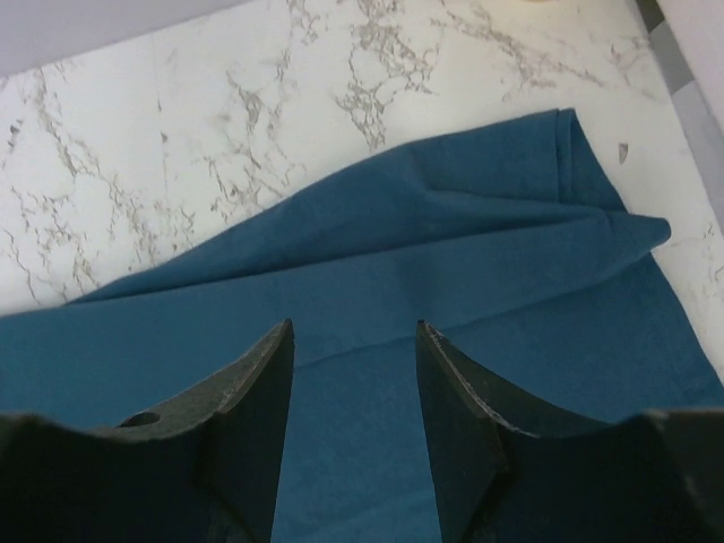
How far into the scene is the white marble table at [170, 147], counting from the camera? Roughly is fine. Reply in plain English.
It's 32cm away.

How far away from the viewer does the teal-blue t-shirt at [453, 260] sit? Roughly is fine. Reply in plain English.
That's 26cm.

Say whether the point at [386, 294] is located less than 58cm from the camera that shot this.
yes

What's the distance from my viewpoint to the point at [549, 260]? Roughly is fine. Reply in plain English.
The point at [549, 260] sits about 25cm away.

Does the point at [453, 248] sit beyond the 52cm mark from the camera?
no

